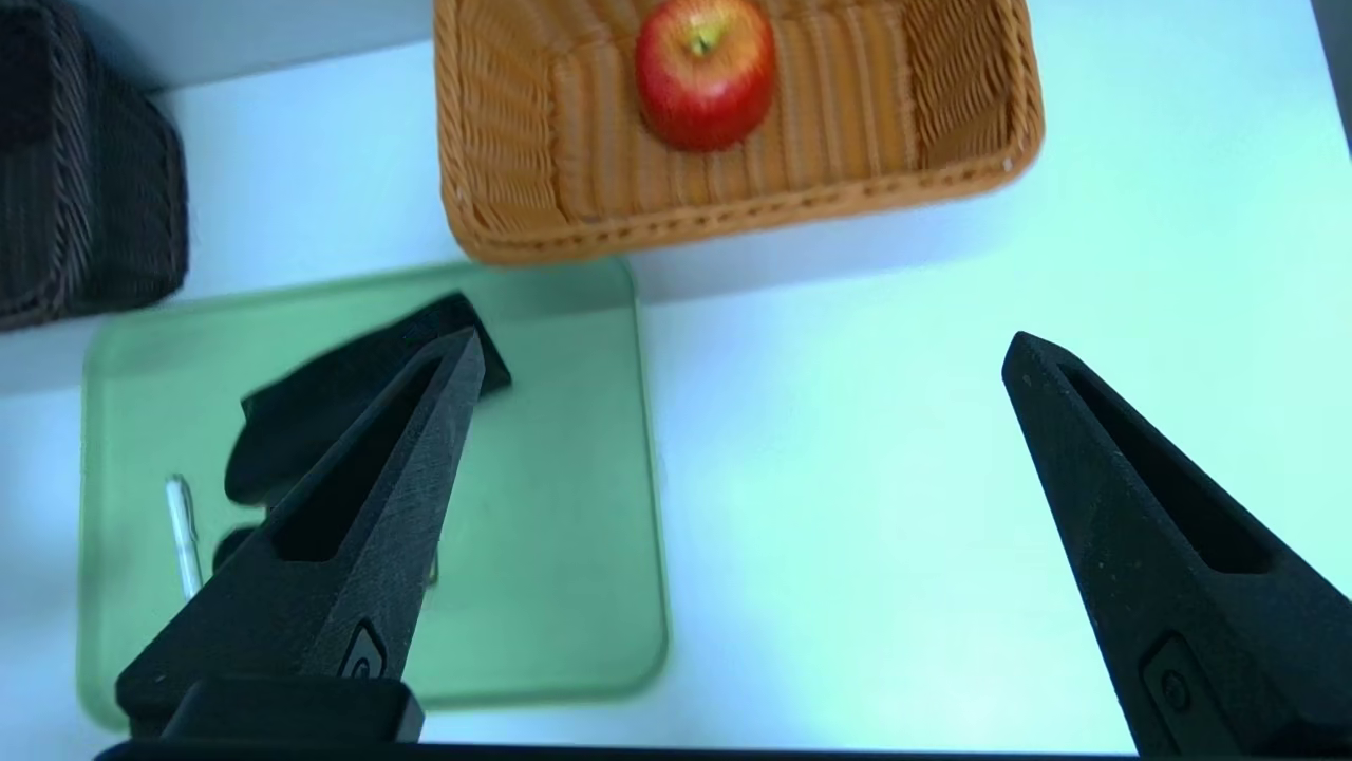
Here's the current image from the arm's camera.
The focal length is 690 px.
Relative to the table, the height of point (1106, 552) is 12.1 inches.
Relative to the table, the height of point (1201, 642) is 12.8 inches.
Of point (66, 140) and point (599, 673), point (599, 673) is lower.
